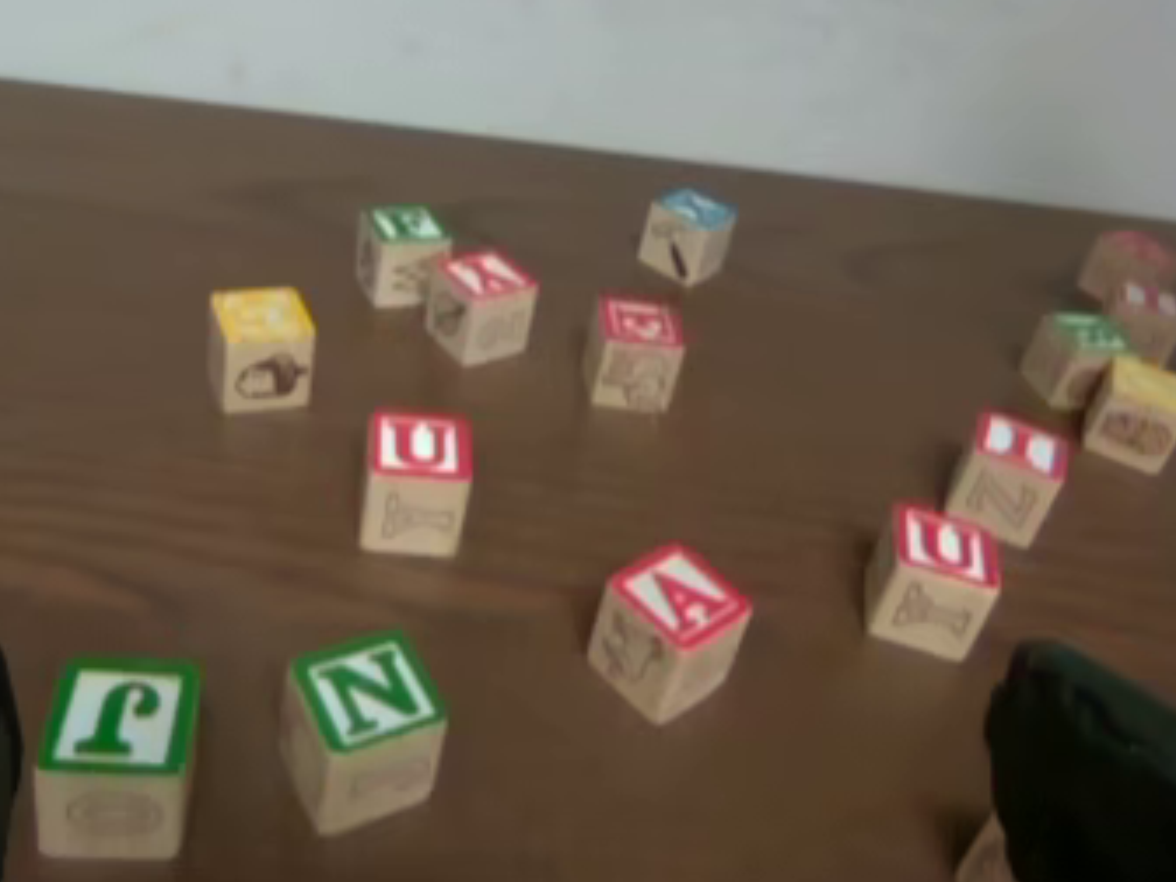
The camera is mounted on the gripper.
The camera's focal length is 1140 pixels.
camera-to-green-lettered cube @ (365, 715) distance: 10.0 inches
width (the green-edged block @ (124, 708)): 1.2 inches
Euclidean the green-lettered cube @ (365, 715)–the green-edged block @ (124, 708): 2.1 inches
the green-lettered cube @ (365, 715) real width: 1.6 inches
